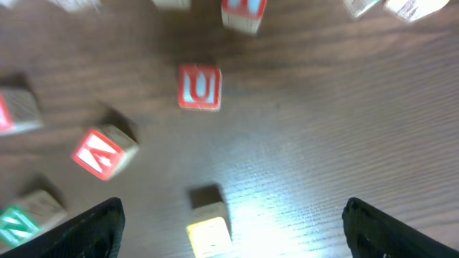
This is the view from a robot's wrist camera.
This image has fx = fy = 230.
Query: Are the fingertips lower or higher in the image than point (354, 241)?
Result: higher
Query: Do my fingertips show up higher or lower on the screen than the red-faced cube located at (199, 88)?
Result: lower
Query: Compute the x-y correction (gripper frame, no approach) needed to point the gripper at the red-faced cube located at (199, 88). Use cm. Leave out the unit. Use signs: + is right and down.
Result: [-2.3, -2.3]
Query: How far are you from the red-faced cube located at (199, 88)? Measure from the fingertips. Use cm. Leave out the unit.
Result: 10.3
